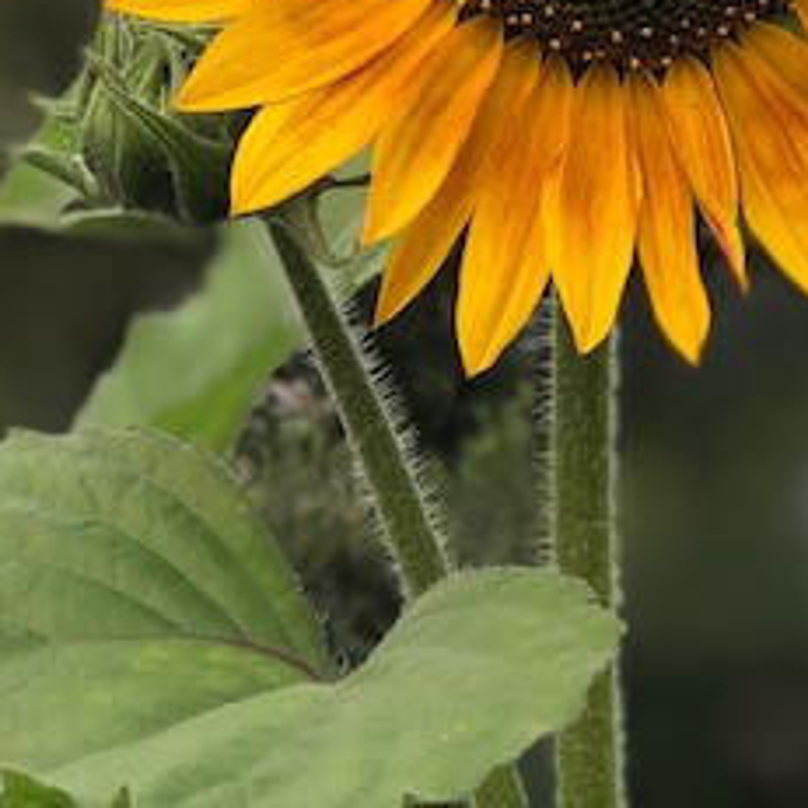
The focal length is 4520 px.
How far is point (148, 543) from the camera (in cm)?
64.0
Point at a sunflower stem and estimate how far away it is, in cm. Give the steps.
Position in the image: (362, 404)
Edge pixels: (285, 204), (431, 585)
Apparent size = √((431 - 285)² + (585 - 204)²) = 408 px
True size ≈ 5.8 cm
Depth = focal length × true size / apparent size = 4520 × 5.8 / 408 = 64.3 cm
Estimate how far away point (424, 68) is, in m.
0.63
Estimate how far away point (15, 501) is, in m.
0.64
